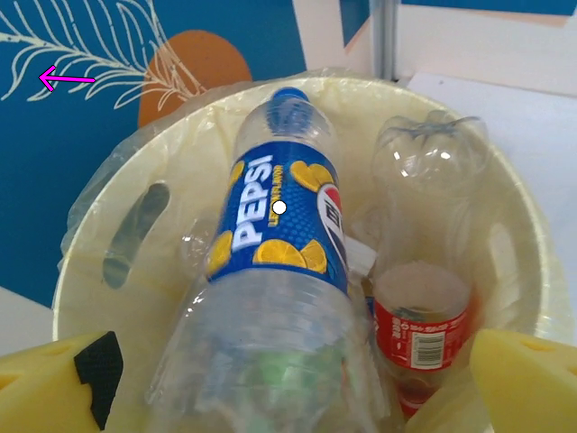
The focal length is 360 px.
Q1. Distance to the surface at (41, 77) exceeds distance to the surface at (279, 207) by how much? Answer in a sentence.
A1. The surface at (41, 77) sits 6.6 cm further back.

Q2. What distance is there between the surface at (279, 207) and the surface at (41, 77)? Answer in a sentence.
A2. That's roughly 19.6 cm.

